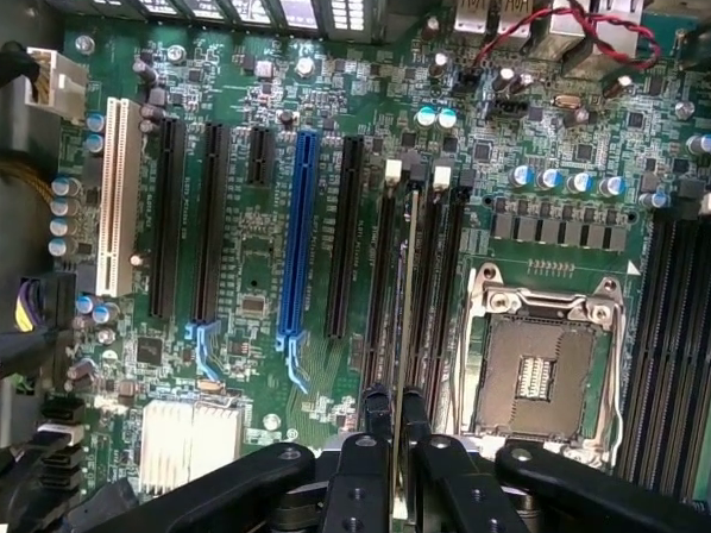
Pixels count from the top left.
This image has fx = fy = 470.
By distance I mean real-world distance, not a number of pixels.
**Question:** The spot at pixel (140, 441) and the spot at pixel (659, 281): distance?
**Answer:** 0.255 metres.

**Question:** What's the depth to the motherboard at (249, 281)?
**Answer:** 0.218 metres.

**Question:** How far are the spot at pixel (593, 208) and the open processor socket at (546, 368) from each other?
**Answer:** 0.076 metres.

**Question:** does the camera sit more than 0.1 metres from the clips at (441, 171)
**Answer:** Yes.

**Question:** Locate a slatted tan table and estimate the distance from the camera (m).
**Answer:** I can't see the slatted tan table here.

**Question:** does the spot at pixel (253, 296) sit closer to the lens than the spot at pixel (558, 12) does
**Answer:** No.

